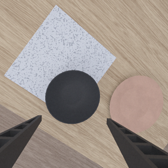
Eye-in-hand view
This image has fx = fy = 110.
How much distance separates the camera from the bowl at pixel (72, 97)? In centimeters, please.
41
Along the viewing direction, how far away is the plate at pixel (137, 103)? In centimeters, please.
48
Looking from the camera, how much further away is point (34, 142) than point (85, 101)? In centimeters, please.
79
